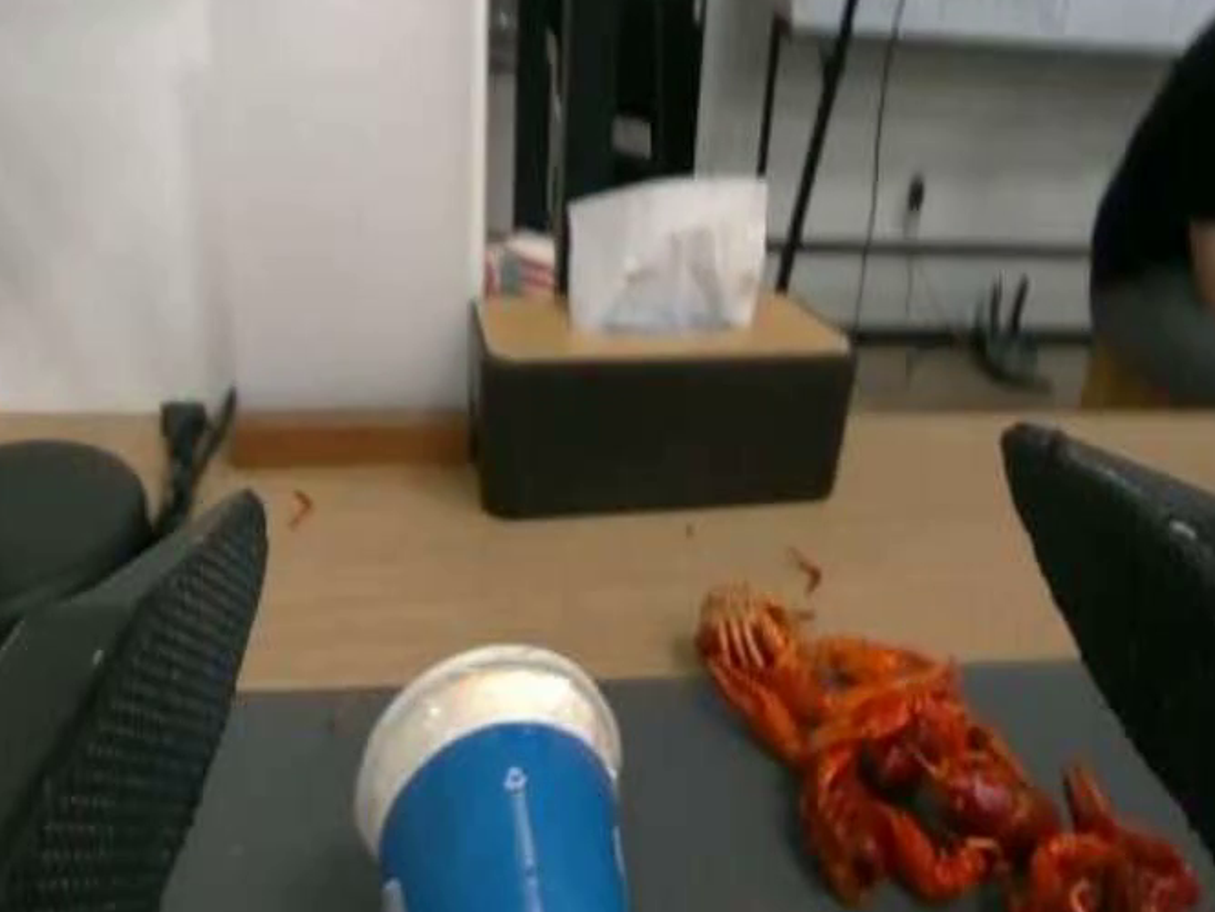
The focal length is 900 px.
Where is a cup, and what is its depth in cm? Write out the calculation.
Location: (511, 859)
Edges: (375, 863), (622, 844)
Size in pixels = √((622 − 375)² + (863 − 844)²) = 248 px
True size ≈ 7.4 cm
Depth = focal length × true size / size in pixels = 900 × 7.4 / 248 = 26.9 cm
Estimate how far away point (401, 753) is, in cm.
27.2
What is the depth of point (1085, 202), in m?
2.848
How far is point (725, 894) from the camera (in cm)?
33.6
